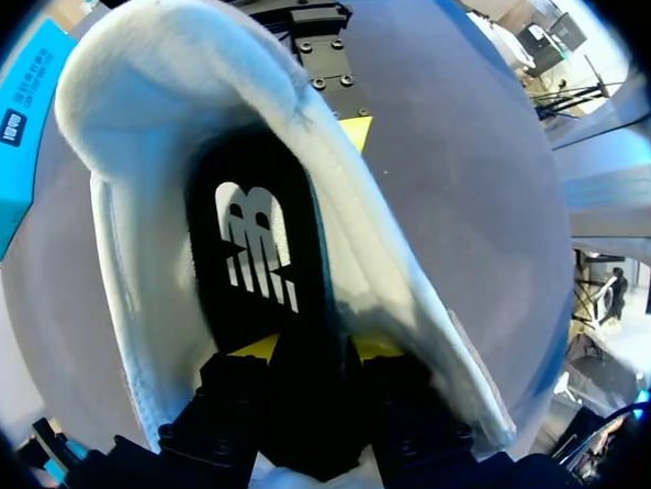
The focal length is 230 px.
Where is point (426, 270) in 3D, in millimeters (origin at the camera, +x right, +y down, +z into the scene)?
(66, 17, 142)

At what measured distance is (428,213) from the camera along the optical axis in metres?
0.14

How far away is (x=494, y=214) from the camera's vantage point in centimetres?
14.8

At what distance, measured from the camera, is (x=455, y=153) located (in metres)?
0.14

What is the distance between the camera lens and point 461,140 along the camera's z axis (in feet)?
0.48

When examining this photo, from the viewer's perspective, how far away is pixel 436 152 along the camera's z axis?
5.63 inches

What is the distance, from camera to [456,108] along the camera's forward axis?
14.6 cm

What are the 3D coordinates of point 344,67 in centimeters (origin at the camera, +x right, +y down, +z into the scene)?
(0.9, -7.4, 7.7)

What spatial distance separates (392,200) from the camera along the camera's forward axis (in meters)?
0.14

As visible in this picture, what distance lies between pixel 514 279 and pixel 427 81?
0.597 feet

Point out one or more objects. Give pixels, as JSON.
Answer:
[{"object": "black insole", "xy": [255, 252]}, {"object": "shoe", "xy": [132, 120]}]

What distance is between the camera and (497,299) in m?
0.15

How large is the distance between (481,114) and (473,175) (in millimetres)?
68

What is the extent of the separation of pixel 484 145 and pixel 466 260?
0.10 metres

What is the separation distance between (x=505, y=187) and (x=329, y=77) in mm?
170
